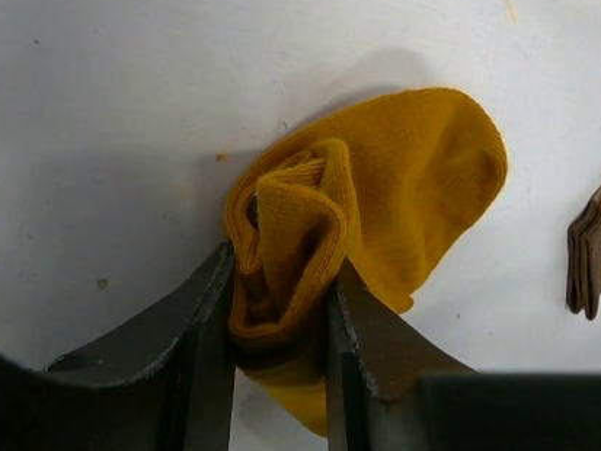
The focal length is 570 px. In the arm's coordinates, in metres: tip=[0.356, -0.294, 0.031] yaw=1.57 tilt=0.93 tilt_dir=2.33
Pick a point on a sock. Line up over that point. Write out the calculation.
Sock: pixel (377, 186)
Spot straight below the gripper: (239, 239)
Error right in the picture: about 0.036 m
Error up in the picture: about 0.013 m
Picture right, in the arm's axes = (cos(yaw), sin(yaw)) = (cos(1.57), sin(1.57)) = (0.001, 1.000)
Picture up, in the arm's axes = (-sin(yaw), cos(yaw)) = (-1.000, 0.001)
Move = error right * picture right + error up * picture up = 0.036 * (0.001, 1.000) + 0.013 * (-1.000, 0.001) = (-0.013, 0.036) m
Target = tip + move = (0.356, -0.294) + (-0.013, 0.036) = (0.343, -0.258) m
Distance to move = sqrt((-0.013)^2 + 0.036^2) = 0.038 m
Already lined up (within 0.02 m)? 0.038 >= 0.02, so no
